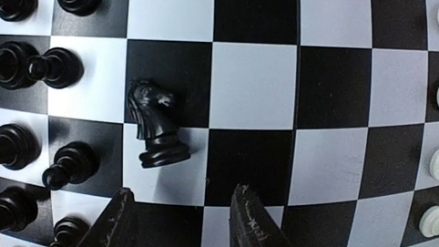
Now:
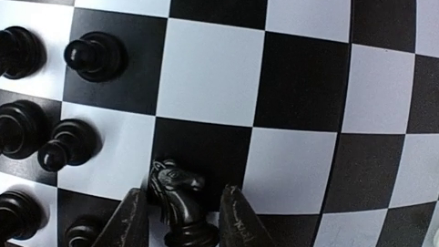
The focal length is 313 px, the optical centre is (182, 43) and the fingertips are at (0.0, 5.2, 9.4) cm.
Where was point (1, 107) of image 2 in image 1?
[2, 44]
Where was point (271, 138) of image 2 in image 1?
[232, 52]
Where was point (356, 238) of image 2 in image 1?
[339, 160]
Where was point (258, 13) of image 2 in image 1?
out of view
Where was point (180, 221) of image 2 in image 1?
[153, 134]
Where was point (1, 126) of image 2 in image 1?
out of view
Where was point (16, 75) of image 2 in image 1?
[13, 16]
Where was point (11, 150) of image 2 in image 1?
[5, 79]
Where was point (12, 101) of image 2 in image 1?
[10, 40]
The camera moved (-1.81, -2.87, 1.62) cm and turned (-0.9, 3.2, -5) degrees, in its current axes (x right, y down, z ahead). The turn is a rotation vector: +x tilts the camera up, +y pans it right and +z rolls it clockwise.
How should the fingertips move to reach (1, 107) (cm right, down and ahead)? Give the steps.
Match in image 1: (2, 44)
Lens distortion: too large to triangulate
Depth by eye ≈ 9.0 cm
Right of the camera ≈ -6.0 cm
Down from the camera ≈ 2.1 cm
From the fingertips = (right, down, depth) − fingertips = (-6.0, 2.1, 9.0) − (0.0, 5.2, 9.4) = (-6.0, -3.1, -0.4) cm
Between the fingers? no
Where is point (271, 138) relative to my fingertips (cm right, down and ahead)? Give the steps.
Match in image 1: (232, 52)
Lens distortion: too large to triangulate
Depth by eye ≈ 9.7 cm
Right of the camera ≈ 2.9 cm
Down from the camera ≈ 3.1 cm
From the fingertips = (right, down, depth) − fingertips = (2.9, 3.1, 9.7) − (0.0, 5.2, 9.4) = (2.9, -2.1, 0.3) cm
Between the fingers? maybe
